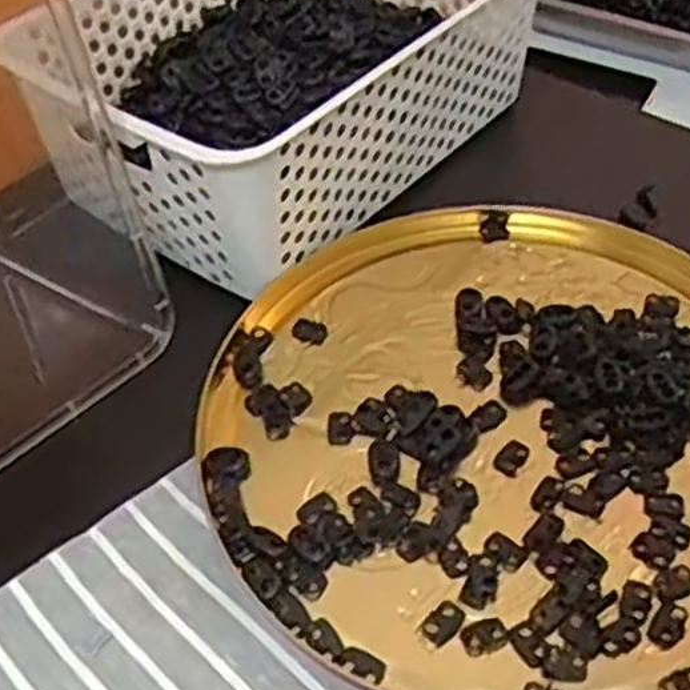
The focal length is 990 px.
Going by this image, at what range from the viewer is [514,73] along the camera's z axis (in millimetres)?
653

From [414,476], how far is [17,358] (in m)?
0.29

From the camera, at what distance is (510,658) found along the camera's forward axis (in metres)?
0.40

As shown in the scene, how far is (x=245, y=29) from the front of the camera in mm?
653

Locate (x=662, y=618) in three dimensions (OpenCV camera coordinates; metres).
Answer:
(0.131, 0.112, 0.408)

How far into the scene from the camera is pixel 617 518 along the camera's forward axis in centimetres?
44.2

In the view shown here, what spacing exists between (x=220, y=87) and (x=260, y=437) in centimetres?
25.3

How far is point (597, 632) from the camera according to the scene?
0.40 metres

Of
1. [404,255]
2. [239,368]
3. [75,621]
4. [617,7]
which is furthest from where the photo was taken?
[617,7]

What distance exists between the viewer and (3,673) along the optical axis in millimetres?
409

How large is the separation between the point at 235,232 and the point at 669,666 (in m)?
0.29

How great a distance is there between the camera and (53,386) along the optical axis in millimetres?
629

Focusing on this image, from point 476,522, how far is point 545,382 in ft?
0.28

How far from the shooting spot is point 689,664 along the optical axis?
0.40 metres

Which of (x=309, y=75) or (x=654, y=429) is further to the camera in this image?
(x=309, y=75)

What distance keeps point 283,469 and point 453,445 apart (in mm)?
81

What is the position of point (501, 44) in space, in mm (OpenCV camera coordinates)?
(99, -190, 617)

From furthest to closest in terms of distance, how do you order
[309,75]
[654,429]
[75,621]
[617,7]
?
[617,7] → [309,75] → [654,429] → [75,621]

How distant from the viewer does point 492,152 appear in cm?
71.8

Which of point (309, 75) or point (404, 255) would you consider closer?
point (404, 255)

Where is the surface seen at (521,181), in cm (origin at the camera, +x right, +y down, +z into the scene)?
(13.7, -12.7, 76.1)

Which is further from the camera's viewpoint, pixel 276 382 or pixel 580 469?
pixel 276 382

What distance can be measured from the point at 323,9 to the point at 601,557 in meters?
0.43
